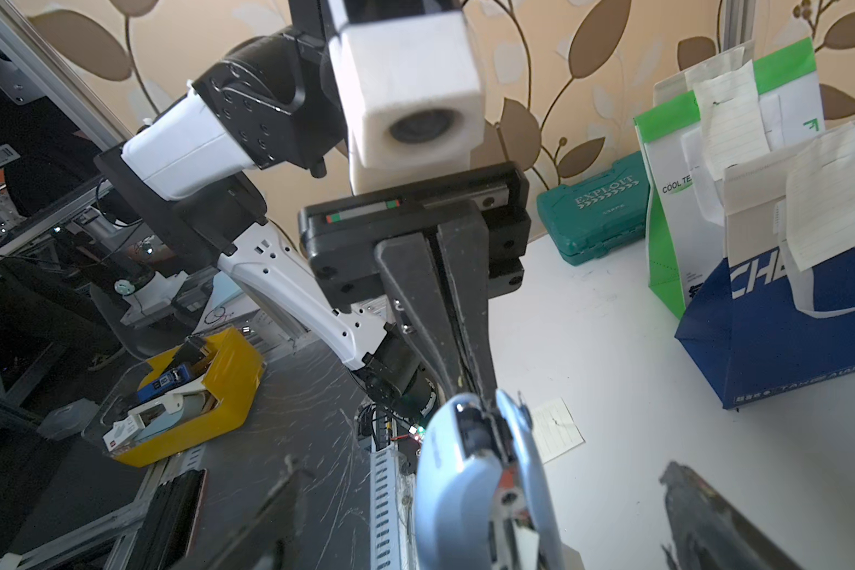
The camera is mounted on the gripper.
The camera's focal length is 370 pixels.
[request] You're trying to reach the green-and-white bag @ (686, 212). Move left or right? Tell me briefly.
[reply] From what I can see, right.
[request] How far forward until the jaws are level with the green-and-white bag @ (686, 212)? Tell me briefly.
[reply] That'd be 36.4 cm.
